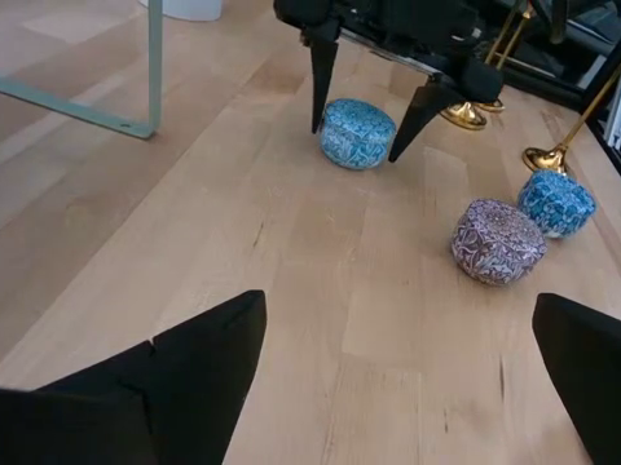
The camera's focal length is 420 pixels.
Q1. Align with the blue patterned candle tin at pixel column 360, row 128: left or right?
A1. left

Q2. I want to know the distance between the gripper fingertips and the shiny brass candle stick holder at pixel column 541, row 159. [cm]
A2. approximately 44.6 cm

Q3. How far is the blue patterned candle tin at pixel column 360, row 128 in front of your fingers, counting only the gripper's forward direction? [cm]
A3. approximately 25.3 cm

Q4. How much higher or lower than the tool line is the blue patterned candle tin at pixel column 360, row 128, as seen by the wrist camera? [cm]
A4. 2.2 cm up

